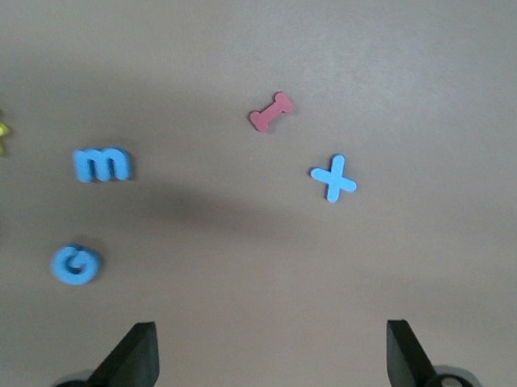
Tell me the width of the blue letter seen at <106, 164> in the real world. I'd put it at 2.5 centimeters.
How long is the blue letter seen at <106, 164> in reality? It's about 4.1 centimeters long.
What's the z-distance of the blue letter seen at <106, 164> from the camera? Its depth is about 30.7 centimeters.
